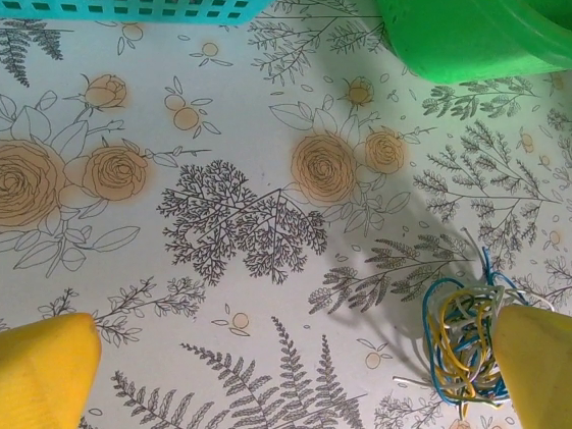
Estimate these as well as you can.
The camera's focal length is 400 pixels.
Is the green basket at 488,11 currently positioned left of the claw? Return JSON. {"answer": false}
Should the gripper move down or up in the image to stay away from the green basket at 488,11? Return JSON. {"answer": "down"}
